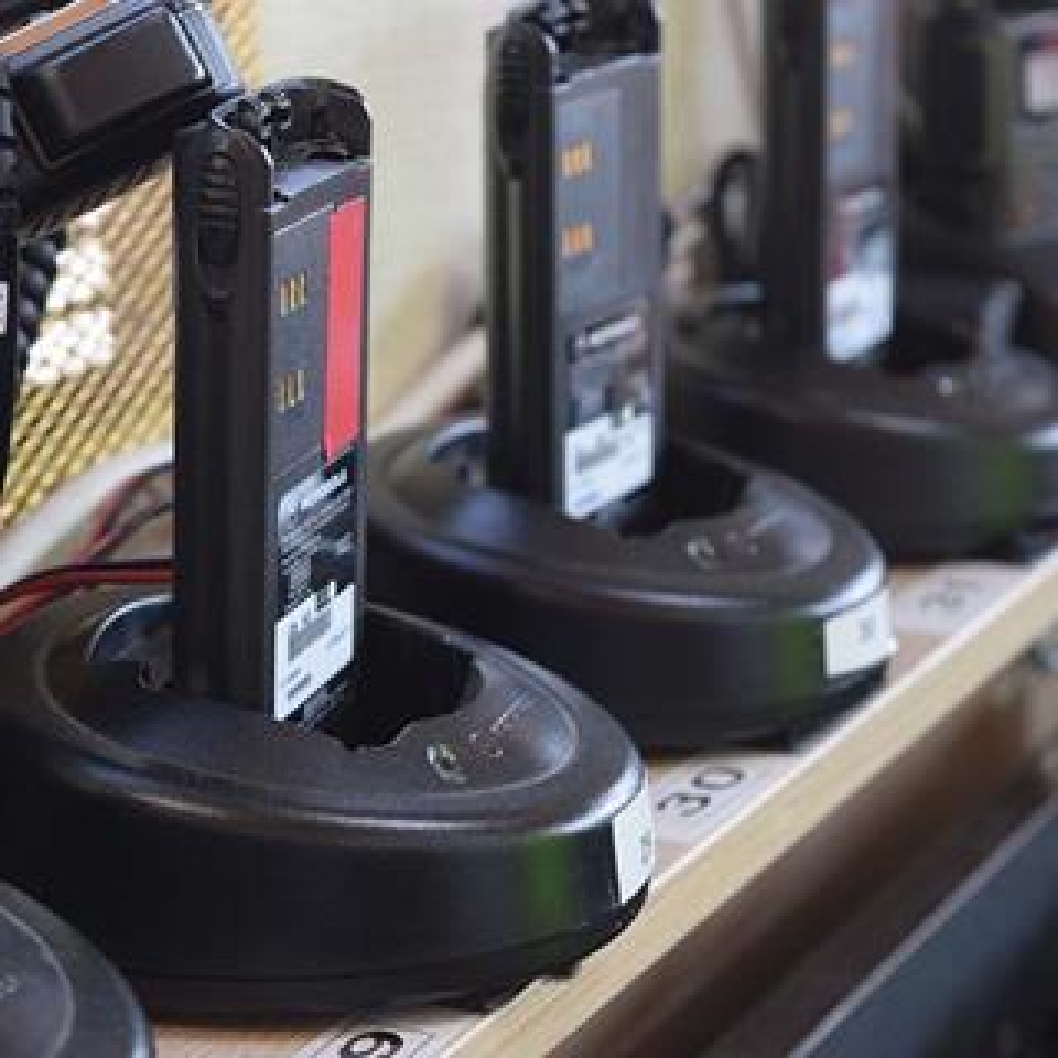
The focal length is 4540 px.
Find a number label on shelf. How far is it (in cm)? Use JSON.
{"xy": [709, 795], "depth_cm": 91.0}
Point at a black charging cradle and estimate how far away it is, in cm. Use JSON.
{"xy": [302, 818], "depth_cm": 77.8}
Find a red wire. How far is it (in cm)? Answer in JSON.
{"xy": [54, 590], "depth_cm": 88.9}
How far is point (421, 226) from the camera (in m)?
1.104
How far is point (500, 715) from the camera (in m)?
0.830
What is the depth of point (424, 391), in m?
1.107
